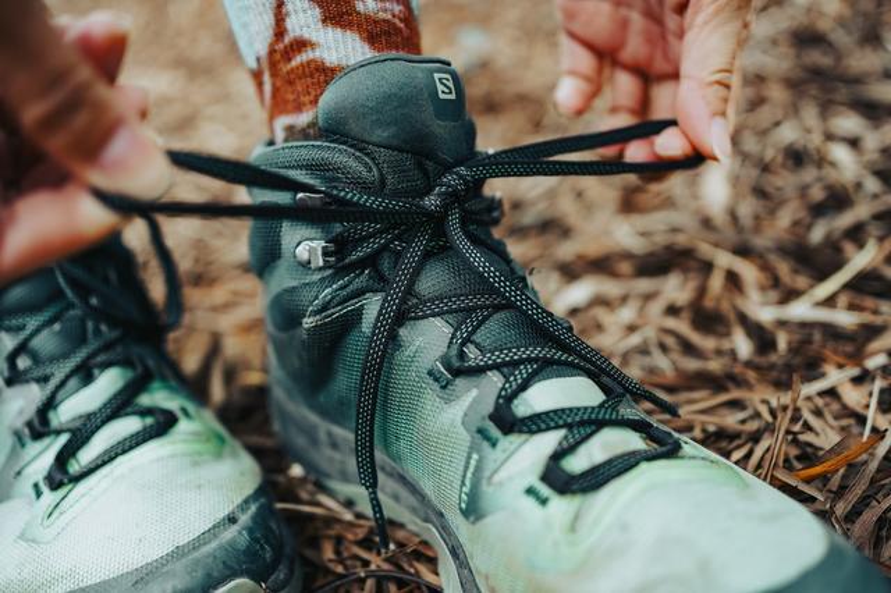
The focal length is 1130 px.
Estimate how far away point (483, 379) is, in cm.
53.7
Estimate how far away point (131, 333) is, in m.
0.685
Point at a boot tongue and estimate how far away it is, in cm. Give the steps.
Pixel: (401, 107)
Edge pixels: (325, 92), (472, 123)
Size in pixels = √((472 − 325)² + (123 − 92)²) = 150 px
Actual size ≈ 7.5 cm
Distance = focal length × actual size ÷ size in pixels = 1130 × 7.5 ÷ 150 = 56.5 cm
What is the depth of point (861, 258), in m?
0.786
